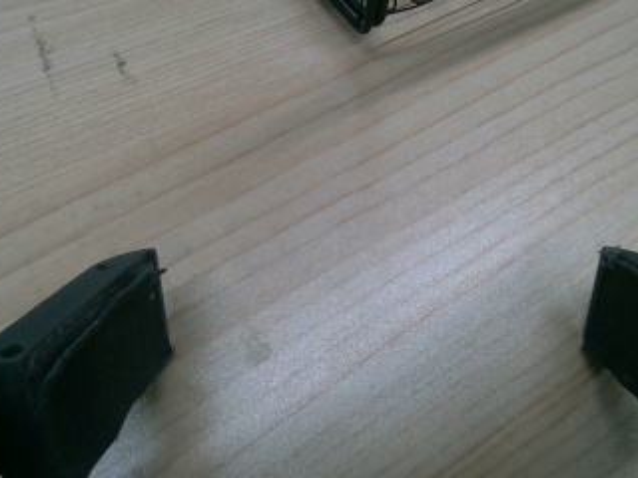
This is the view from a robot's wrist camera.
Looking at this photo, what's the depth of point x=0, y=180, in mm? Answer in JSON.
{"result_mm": 118}
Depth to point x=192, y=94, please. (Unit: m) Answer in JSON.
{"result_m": 0.131}
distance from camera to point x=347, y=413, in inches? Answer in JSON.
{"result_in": 3.6}
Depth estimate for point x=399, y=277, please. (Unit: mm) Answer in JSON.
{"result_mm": 104}
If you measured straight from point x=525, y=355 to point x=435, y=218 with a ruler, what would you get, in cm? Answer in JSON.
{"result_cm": 3.9}
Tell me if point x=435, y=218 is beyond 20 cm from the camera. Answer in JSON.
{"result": false}
